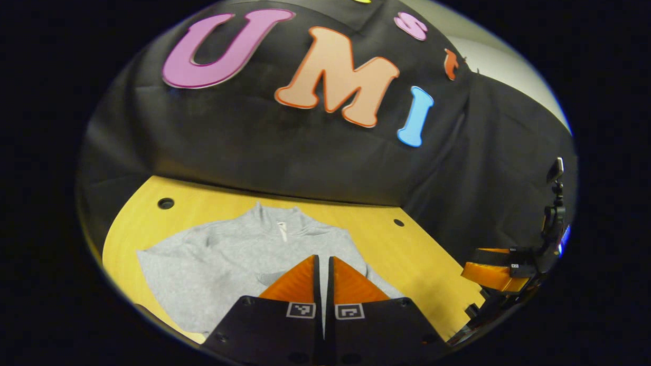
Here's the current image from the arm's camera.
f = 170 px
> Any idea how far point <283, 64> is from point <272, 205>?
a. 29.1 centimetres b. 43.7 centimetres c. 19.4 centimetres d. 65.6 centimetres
b.
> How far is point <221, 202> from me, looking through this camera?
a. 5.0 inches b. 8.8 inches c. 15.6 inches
c.
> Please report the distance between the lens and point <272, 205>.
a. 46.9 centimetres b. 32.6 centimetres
a.
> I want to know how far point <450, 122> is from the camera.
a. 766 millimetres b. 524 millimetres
b.
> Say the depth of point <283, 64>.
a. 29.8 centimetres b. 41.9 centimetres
a.
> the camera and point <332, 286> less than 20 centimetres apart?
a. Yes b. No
a.
